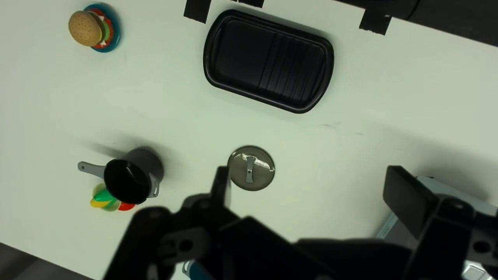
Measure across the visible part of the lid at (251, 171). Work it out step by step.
Actual size: about 11.2 cm
Endpoints: (246, 145), (256, 190)
Size in pixels = sqrt((256 - 246)^2 + (190 - 145)^2) = 46 px
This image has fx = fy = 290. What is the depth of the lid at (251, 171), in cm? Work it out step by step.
Depth = focal length * actual size / size in pixels = 290 * 11.2 / 46 = 70.6 cm
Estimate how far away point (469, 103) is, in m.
0.541
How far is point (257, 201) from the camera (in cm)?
69.2
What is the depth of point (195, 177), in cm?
70.3
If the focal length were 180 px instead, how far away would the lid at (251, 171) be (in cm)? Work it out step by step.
Depth = focal length * actual size / size in pixels = 180 * 11.2 / 46 = 43.8 cm
